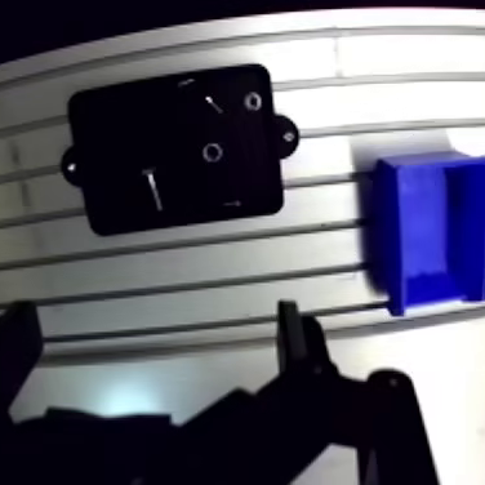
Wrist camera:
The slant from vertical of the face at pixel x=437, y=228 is 89°.
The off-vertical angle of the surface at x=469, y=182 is 6°.
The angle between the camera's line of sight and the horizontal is 72°.
